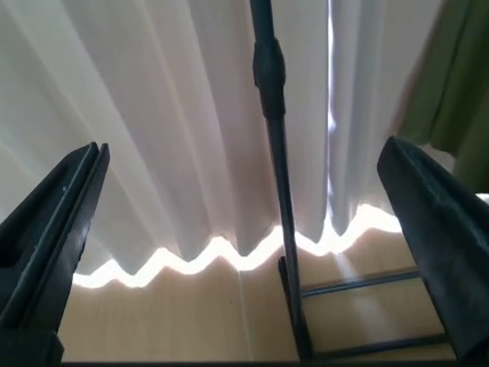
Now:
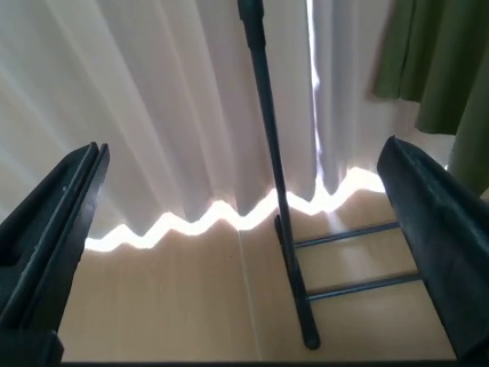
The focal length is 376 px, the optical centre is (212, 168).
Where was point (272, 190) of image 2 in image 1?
[276, 228]
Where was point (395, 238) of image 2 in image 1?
[411, 290]
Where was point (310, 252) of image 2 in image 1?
[318, 302]
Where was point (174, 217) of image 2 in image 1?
[168, 254]
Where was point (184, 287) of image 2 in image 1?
[179, 335]
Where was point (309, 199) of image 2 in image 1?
[316, 239]
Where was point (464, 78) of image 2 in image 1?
out of view
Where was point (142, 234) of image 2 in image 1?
[133, 272]
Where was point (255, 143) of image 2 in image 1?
[260, 183]
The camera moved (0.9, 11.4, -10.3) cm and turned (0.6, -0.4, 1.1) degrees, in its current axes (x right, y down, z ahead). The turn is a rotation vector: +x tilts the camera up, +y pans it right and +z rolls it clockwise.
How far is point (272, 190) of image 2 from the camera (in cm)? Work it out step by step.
Match in image 1: (276, 228)
Lens distortion: small
With the camera's turn undone = (276, 228) rotated by (-0.6, 0.4, -1.1) degrees = (280, 231)
Parallax in y = 231 - 190 = 41 px
Pixels from centre = 231 - 168 = 63 px
Depth = (focal length * move down - pixels from centre * move ahead) / parallax = (376 * 11.4 - 63 * (-10.3)) / 41 = (4286.4 - (-648.9)) / 41 = 4935.3 / 41 = 120.4 cm
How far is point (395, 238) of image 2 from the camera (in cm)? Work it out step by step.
Match in image 1: (411, 290)
Lens distortion: small
With the camera's turn undone = (411, 290) rotated by (-0.6, 0.4, -1.1) degrees = (417, 291)
Parallax in y = 291 - 238 = 53 px
Pixels from centre = 291 - 168 = 123 px
Depth = (focal length * move down - pixels from centre * move ahead) / parallax = (376 * 11.4 - 123 * (-10.3)) / 53 = (4286.4 - (-1266.9)) / 53 = 5553.3 / 53 = 104.8 cm
